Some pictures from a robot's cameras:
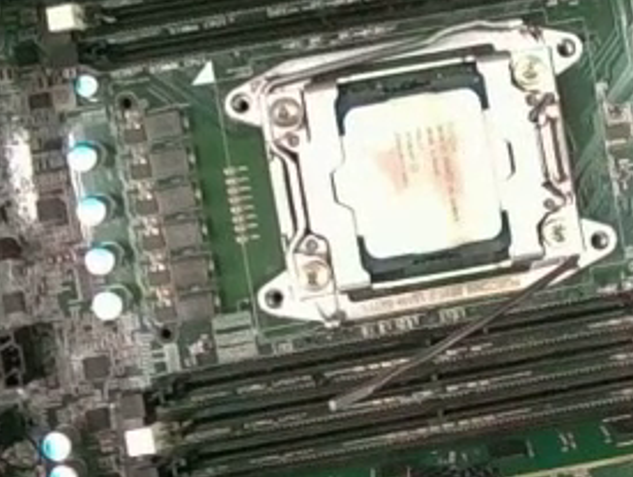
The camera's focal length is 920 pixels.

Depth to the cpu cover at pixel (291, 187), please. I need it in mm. 259 mm
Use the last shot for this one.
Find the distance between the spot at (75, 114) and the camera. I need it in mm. 265 mm
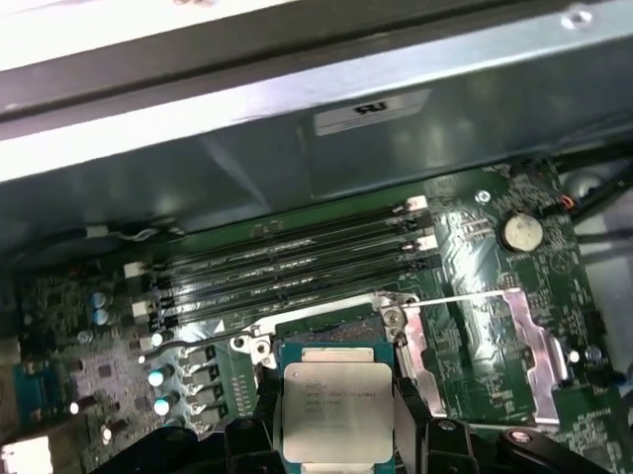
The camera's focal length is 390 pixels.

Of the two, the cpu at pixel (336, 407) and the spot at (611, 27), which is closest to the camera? the spot at (611, 27)
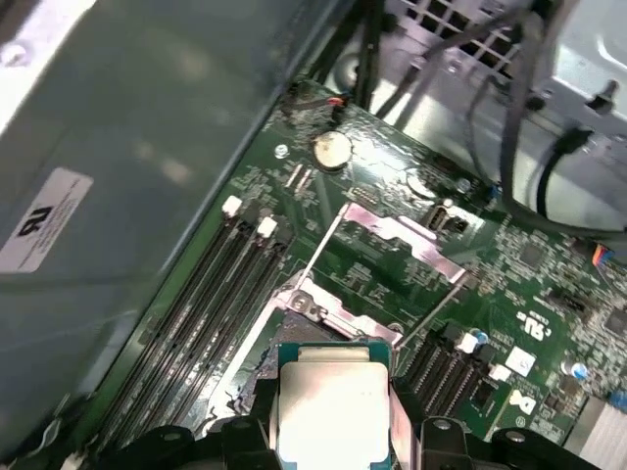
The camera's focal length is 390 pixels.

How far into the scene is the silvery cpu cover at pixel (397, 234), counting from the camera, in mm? 211 mm
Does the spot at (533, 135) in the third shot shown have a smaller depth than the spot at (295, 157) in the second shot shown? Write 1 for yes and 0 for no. 0
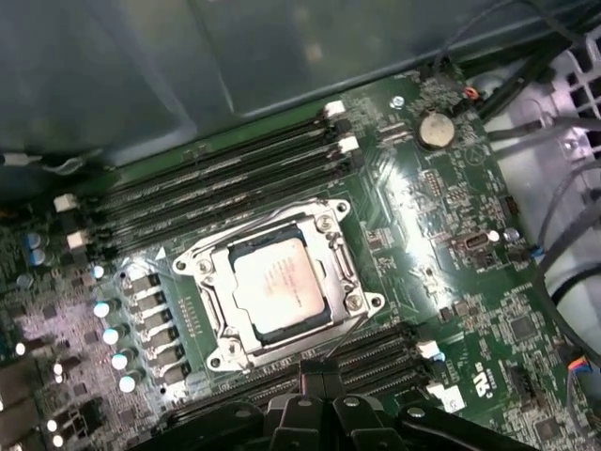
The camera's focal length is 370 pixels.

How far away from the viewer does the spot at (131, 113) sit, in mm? 161 mm
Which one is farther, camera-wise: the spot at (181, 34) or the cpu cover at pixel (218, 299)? the cpu cover at pixel (218, 299)
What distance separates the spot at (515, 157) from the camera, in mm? 233 mm
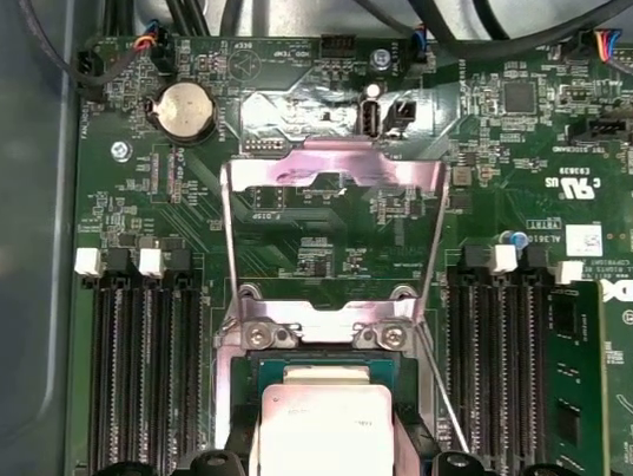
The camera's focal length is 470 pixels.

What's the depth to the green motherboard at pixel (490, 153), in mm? 174 mm
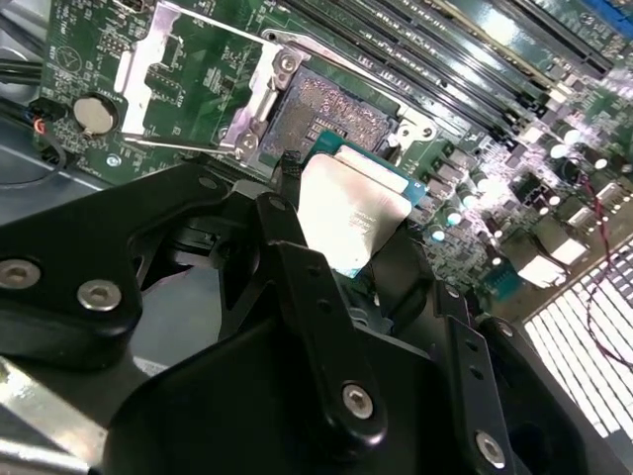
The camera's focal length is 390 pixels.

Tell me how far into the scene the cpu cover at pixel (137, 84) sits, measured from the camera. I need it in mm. 157 mm
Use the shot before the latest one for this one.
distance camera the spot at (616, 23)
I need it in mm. 190 mm
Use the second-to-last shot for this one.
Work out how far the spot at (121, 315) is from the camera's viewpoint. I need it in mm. 161 mm
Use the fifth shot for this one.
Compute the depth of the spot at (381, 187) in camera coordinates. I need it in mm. 171 mm
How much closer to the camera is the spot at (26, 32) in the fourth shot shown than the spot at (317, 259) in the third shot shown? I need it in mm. 110 mm
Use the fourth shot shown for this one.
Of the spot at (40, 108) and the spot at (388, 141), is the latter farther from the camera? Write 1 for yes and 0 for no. 1
